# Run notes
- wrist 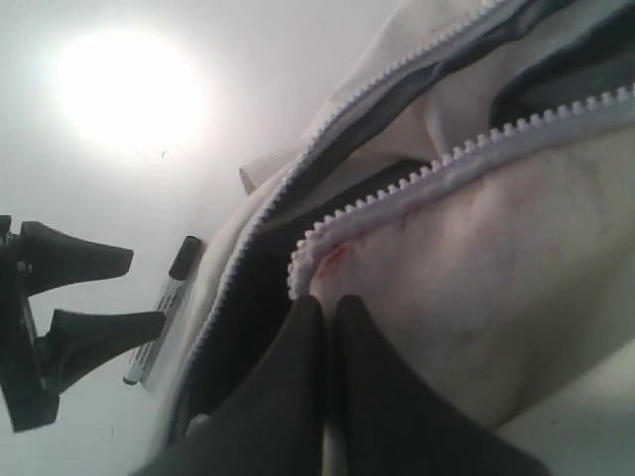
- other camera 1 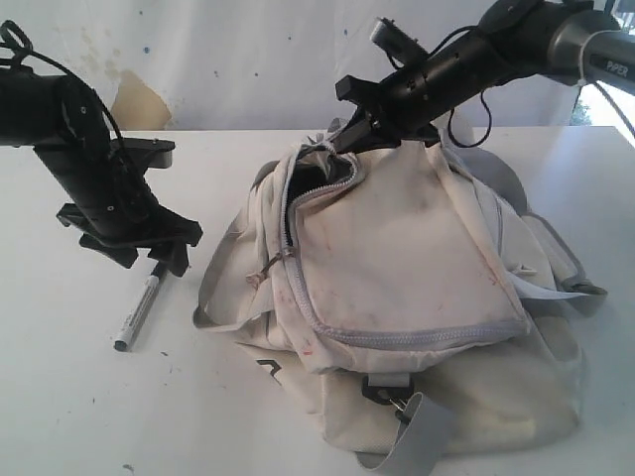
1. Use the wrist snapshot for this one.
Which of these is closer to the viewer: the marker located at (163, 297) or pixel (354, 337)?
pixel (354, 337)
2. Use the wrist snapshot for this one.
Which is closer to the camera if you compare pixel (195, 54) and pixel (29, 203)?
pixel (195, 54)
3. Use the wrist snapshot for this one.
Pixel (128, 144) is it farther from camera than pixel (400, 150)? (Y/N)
Y
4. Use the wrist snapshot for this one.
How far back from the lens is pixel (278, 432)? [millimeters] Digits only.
66
